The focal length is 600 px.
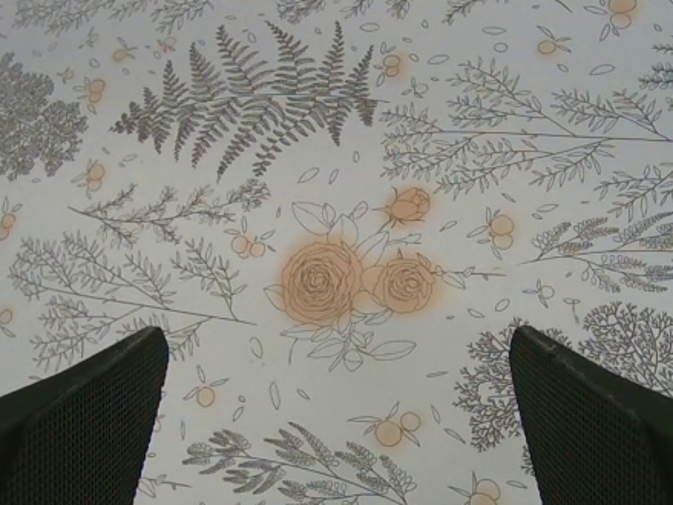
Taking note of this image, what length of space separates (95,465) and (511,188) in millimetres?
225

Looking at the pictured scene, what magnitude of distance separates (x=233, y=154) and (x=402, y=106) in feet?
0.306

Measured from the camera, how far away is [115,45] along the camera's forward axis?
37.5cm

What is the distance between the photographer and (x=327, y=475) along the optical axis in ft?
0.853

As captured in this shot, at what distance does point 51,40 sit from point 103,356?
34.3 centimetres

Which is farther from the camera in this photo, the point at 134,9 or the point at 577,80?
the point at 134,9

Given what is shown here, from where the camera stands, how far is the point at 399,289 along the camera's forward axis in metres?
0.279

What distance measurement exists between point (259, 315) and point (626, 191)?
17.8cm

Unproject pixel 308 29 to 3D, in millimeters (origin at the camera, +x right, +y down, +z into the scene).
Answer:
(-15, -125, 340)

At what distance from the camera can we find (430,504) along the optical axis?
24.6cm

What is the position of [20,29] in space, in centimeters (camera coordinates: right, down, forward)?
(-21.0, -14.8, 40.2)

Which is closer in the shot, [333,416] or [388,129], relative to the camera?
[333,416]

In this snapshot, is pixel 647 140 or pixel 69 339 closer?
pixel 647 140

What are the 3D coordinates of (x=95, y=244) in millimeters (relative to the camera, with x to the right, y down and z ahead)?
(-132, -4, 330)

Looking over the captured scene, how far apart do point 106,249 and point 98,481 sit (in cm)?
23.9

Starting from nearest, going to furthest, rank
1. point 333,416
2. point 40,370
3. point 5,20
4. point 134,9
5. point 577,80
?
point 333,416 → point 577,80 → point 40,370 → point 134,9 → point 5,20

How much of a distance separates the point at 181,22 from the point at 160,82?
4.2cm

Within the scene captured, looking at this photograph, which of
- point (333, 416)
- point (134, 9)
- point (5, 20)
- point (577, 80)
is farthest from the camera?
point (5, 20)

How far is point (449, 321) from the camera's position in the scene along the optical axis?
0.268 m

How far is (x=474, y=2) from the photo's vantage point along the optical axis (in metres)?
0.319

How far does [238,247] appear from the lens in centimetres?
30.7

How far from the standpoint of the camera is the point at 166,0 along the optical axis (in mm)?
376

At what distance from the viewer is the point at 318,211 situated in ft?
0.992
